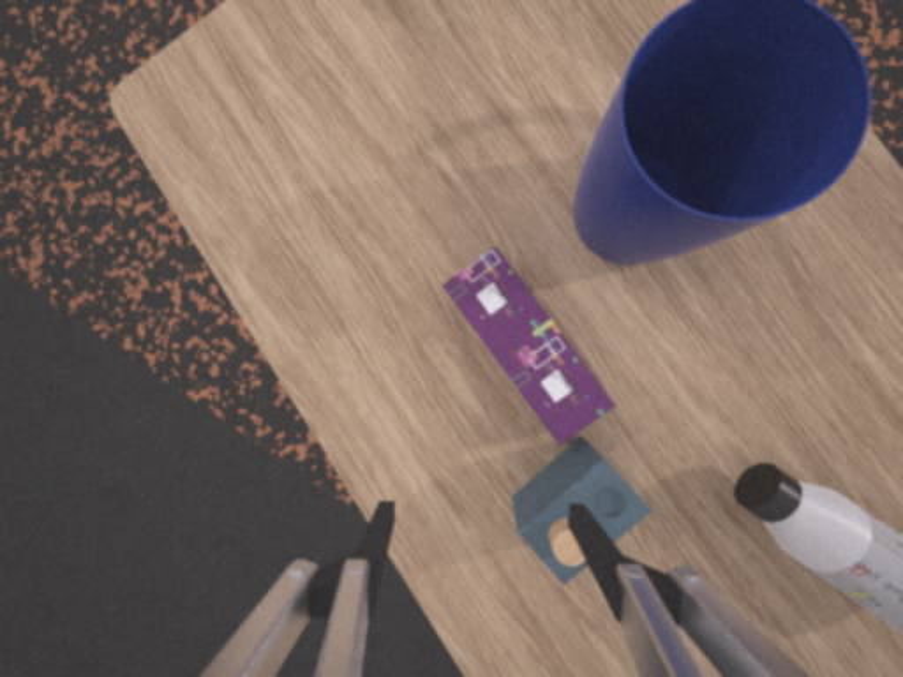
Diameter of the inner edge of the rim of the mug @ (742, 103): 8.4 centimeters
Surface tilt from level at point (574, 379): 0 degrees
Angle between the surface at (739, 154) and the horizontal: 86 degrees
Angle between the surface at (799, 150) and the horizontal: 89 degrees
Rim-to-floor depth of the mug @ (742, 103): 11.0 centimeters
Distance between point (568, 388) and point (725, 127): 15.9 centimeters
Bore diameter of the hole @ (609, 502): 1.6 centimeters
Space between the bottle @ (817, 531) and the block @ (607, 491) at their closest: 6.1 centimeters
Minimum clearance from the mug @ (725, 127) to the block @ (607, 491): 10.9 centimeters
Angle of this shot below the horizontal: 85 degrees
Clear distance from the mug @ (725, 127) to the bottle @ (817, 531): 13.1 centimeters
